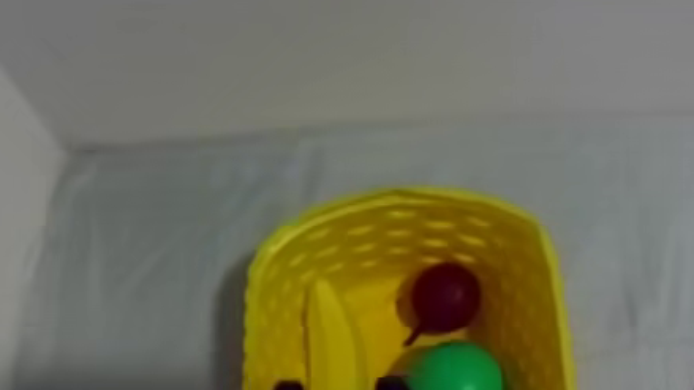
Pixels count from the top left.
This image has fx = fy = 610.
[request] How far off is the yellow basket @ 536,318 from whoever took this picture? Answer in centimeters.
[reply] 37.2cm
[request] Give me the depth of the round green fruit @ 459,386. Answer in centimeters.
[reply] 36.9cm
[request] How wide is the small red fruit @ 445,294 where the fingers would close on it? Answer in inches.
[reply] 2.1in
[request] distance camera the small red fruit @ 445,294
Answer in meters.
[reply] 0.415m
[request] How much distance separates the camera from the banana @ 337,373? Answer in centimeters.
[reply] 42.5cm
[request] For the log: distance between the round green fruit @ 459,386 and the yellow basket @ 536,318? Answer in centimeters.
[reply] 6.6cm
